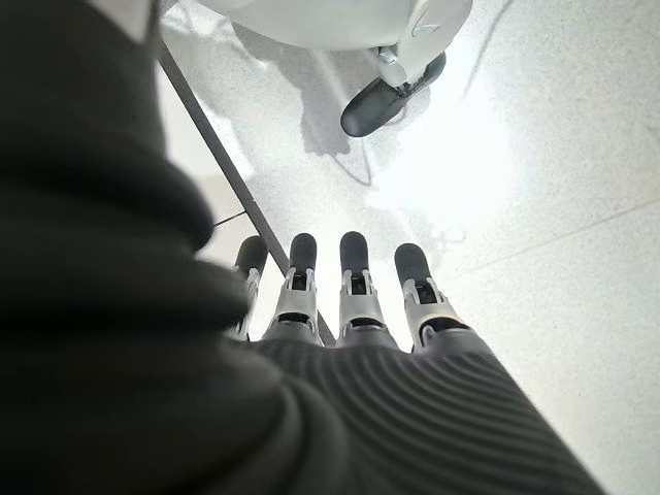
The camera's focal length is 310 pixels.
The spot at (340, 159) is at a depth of 23.0 inches.
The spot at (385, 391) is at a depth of 2.5 inches.
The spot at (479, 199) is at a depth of 21.5 inches.
